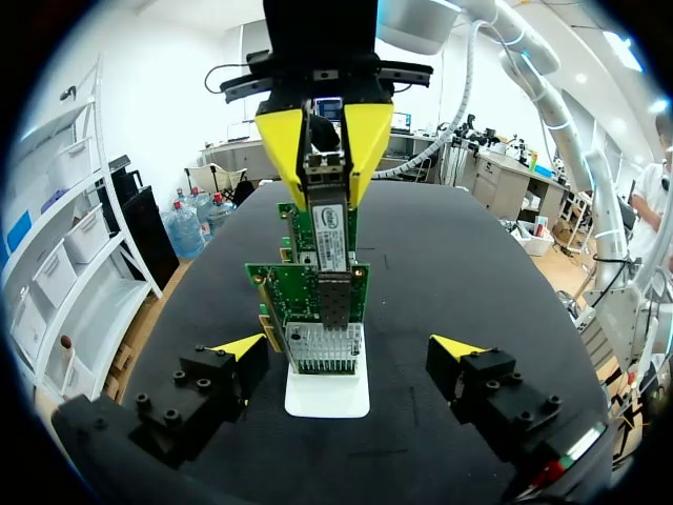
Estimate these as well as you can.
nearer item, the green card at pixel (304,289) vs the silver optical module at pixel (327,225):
The silver optical module.
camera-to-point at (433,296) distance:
29 centimetres.
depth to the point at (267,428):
15 centimetres.
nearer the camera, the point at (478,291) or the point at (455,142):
The point at (478,291).
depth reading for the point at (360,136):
10 centimetres.
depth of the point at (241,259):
35 centimetres.
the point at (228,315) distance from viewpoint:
26 centimetres.
